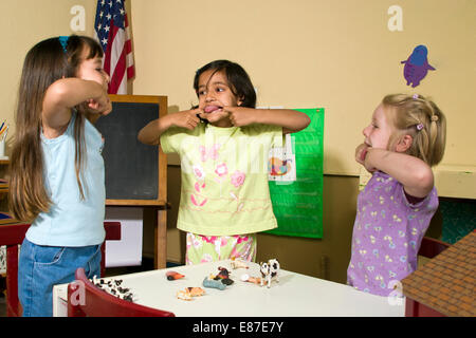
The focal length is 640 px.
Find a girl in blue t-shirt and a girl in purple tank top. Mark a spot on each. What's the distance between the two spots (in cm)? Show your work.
Girl in blue t-shirt: pixel (59, 166), depth ≈ 167.1 cm
Girl in purple tank top: pixel (396, 191), depth ≈ 167.1 cm
Gap across the image ≈ 87.5 cm
Depth gap = 167.1 − 167.1 = 0.0 cm
Distance = √(gap across the image² + depth gap²) = √(87.5² + 0.0²) = 87.5 cm
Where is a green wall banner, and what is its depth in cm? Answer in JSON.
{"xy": [298, 180], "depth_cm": 281.0}
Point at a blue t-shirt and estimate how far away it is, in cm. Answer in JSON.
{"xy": [67, 192], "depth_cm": 168.5}
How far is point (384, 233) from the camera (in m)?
1.668
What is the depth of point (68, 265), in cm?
167.1
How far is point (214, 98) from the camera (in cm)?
203.8
